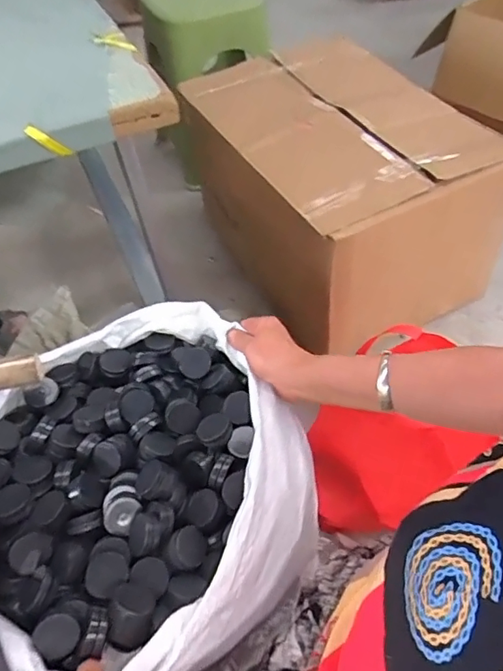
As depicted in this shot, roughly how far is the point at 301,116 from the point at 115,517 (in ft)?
2.674

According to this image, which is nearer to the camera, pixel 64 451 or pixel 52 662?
pixel 52 662

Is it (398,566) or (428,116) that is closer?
(398,566)

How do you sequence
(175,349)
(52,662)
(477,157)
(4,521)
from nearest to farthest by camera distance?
(52,662) < (4,521) < (175,349) < (477,157)

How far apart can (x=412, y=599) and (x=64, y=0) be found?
2.461ft

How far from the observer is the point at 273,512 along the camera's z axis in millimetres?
470

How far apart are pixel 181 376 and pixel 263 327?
10.7 centimetres

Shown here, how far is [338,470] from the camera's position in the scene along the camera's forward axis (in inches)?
33.48

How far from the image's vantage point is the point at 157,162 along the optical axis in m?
1.656

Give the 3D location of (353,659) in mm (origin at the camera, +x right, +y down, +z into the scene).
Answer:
(67, 210, 345)

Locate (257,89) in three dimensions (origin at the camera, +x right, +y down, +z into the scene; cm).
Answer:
(1.4, -54.8, 111.8)

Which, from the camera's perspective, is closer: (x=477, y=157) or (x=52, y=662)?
(x=52, y=662)

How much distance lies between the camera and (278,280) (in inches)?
38.32

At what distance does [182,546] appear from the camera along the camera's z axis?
1.499 feet

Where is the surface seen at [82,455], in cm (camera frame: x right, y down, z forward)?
(-16.3, 11.5, 51.8)

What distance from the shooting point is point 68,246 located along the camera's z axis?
4.464 ft

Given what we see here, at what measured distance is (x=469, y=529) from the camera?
286 mm

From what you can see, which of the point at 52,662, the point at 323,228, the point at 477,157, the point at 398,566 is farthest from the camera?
the point at 477,157

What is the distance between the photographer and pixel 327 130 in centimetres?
97.4

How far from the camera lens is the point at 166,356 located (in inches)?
23.73

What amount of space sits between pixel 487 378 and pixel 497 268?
2.893 feet

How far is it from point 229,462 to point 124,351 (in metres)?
0.190

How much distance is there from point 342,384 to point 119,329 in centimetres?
26.1
